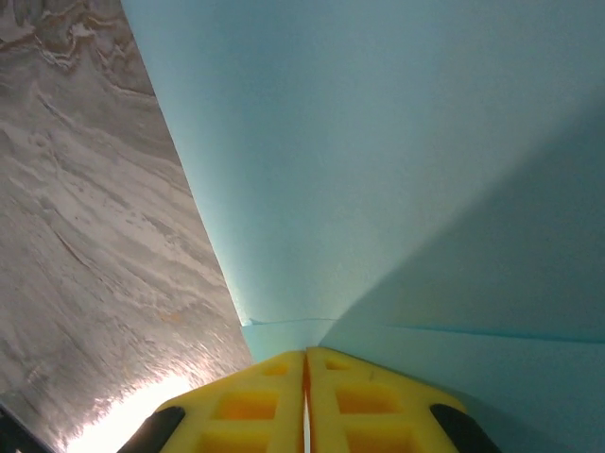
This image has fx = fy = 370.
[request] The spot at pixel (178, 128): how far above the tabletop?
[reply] 0 millimetres
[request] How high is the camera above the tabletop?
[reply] 66 millimetres
